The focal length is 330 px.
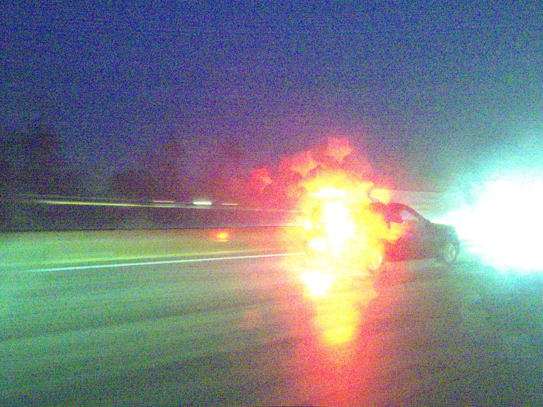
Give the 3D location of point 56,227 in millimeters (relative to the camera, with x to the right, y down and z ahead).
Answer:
(-5767, 612, 9345)

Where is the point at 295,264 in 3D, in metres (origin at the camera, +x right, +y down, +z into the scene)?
(0.51, 1.20, 6.83)

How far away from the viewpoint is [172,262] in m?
8.87

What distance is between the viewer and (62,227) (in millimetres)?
9373

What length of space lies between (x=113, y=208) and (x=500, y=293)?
42.9m

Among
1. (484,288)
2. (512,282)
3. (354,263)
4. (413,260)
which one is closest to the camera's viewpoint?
(484,288)

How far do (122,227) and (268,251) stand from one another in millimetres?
5560

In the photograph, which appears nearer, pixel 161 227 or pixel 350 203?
pixel 161 227

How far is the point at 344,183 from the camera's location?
1179 inches

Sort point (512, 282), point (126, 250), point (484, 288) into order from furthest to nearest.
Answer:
1. point (126, 250)
2. point (512, 282)
3. point (484, 288)

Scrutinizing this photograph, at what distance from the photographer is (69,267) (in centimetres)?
811

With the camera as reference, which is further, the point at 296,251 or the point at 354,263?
the point at 354,263

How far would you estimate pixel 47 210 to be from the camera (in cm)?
3879

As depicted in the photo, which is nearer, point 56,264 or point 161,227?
point 56,264

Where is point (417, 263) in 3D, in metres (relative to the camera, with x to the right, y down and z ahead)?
(3.88, 1.52, 8.64)

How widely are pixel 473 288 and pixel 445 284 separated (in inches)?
19.2

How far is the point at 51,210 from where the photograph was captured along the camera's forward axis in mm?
39122

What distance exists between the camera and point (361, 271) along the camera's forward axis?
294 inches

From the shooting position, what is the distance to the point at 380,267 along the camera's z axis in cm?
794

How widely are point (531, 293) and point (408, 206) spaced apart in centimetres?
2830

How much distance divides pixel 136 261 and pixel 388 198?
2674cm

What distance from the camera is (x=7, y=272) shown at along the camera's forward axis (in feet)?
25.6

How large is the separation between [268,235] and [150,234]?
17.1 feet
